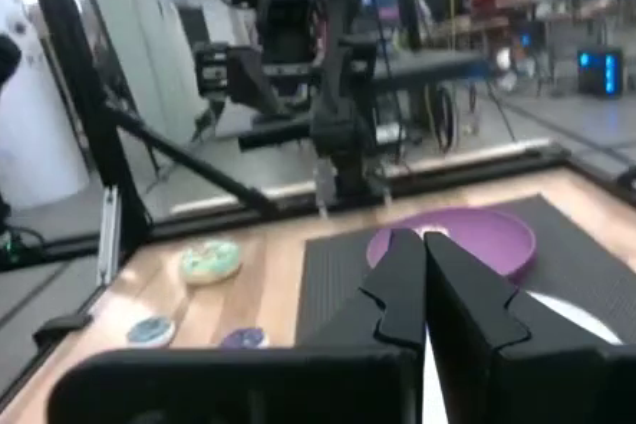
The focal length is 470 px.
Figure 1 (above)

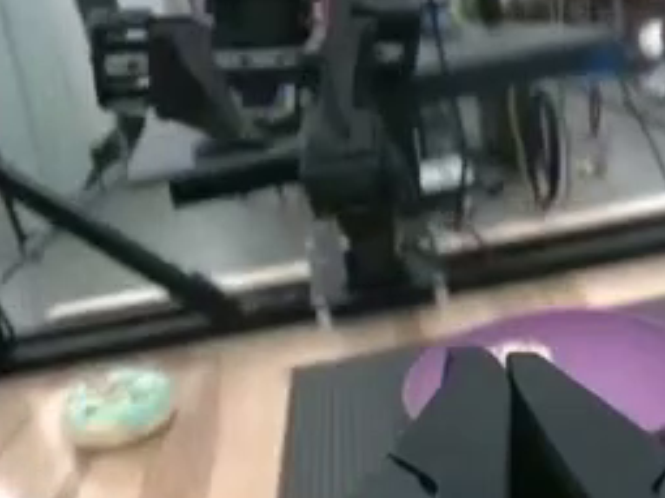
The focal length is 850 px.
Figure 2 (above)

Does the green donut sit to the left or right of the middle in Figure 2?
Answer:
left
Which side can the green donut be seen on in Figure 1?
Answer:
left
